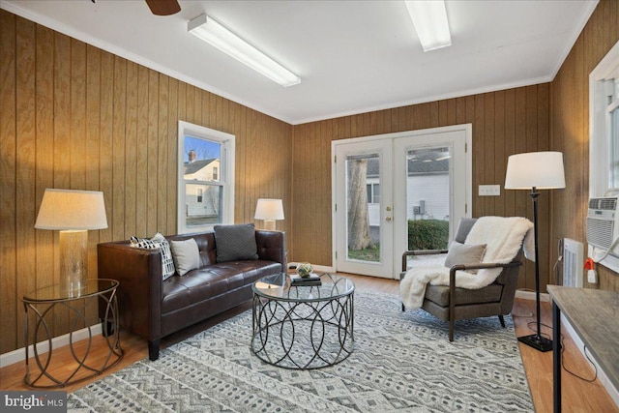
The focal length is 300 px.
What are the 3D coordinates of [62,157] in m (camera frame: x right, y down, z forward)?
(-1.98, -0.40, 2.40)

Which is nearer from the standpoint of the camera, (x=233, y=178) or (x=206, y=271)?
(x=206, y=271)

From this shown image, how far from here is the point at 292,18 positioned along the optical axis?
92.1 inches

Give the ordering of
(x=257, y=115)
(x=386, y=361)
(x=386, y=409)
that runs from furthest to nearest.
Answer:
1. (x=257, y=115)
2. (x=386, y=361)
3. (x=386, y=409)

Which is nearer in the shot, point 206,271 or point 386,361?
point 386,361

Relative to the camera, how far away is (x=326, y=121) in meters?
4.92

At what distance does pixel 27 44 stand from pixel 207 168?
6.28ft

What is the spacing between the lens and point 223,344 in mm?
2359

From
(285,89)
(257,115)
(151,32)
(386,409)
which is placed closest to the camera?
(386,409)

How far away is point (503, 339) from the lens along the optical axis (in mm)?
2455

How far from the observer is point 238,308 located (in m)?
3.22

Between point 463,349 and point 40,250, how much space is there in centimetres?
332

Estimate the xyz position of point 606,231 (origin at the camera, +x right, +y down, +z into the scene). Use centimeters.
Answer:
(187, 16, 188)

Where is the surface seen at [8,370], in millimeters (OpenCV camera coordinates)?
(-2060, 1124, 2045)

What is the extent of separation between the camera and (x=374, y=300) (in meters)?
3.44

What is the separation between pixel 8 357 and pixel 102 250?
0.89 m

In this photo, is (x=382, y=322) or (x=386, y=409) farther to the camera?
(x=382, y=322)

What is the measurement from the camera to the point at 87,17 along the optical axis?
2314 millimetres

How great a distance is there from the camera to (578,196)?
253 centimetres

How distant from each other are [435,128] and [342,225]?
1948 mm

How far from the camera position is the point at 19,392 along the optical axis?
179 cm

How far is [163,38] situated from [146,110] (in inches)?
29.7

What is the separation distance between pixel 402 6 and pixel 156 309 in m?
2.83
